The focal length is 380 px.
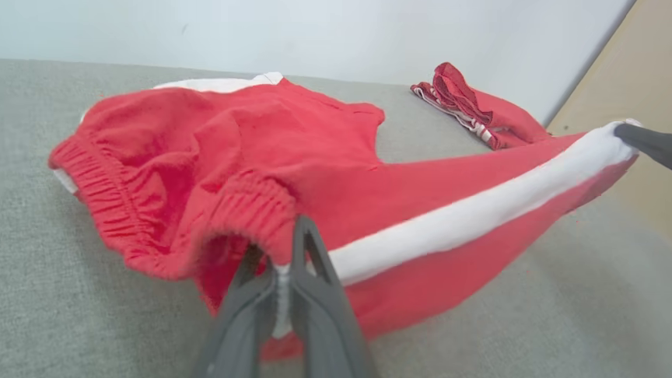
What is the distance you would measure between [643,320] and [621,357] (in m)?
0.07

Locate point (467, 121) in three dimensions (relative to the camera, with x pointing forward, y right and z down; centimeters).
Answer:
(54.1, 17.4, -8.9)

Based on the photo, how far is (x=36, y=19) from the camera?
1.414 ft

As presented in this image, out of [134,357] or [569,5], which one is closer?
[134,357]

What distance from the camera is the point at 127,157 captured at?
0.18 meters

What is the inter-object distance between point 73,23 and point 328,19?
40.7 centimetres

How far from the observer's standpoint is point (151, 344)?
6.04 inches

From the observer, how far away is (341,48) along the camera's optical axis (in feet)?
2.42

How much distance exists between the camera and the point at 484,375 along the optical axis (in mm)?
227

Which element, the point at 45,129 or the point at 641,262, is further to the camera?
the point at 641,262

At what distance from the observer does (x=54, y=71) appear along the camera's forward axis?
0.978 feet

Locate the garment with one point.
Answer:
[215,155]

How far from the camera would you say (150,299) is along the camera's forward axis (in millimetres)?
168

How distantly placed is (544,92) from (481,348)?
3.957ft

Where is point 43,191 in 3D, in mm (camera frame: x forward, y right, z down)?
(188, -163, 0)

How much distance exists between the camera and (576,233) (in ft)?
1.36

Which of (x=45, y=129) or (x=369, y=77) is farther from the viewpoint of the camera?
(x=369, y=77)

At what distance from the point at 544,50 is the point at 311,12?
2.493 ft
